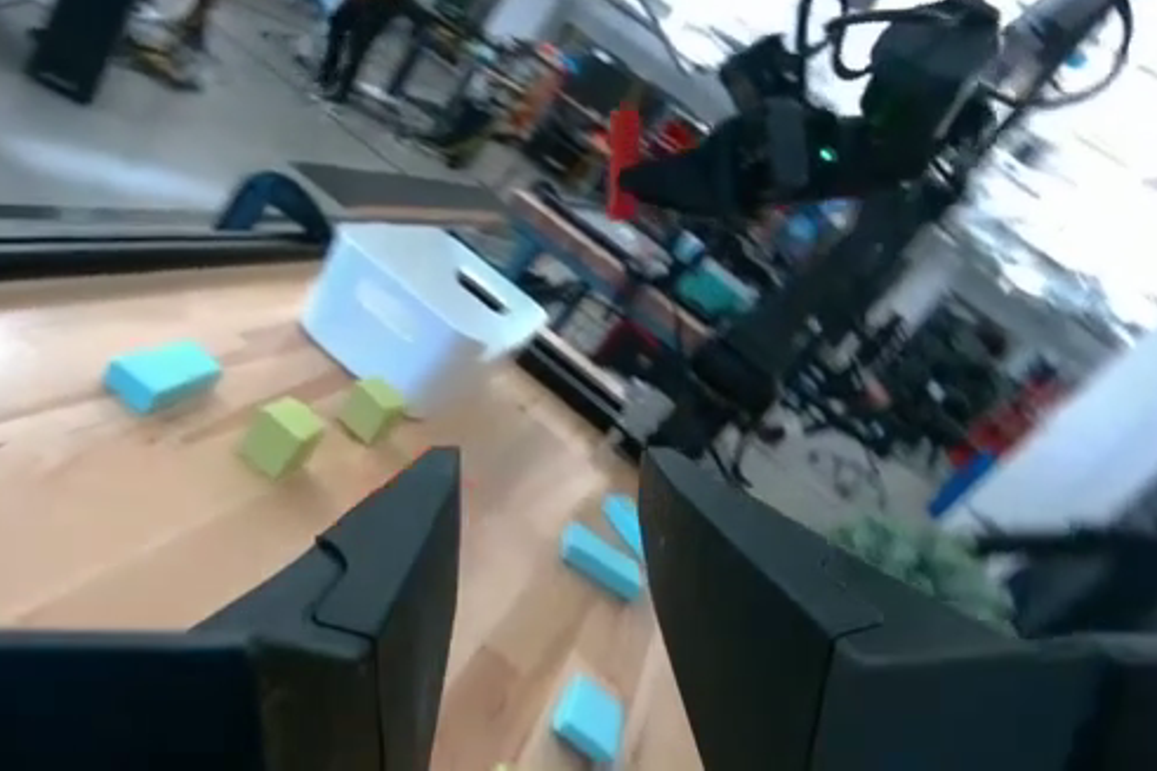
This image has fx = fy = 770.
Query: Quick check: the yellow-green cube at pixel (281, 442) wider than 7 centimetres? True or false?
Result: False
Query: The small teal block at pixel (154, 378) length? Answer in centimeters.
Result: 5.8 centimetres
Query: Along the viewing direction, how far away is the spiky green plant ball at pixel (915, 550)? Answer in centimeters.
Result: 57.3 centimetres
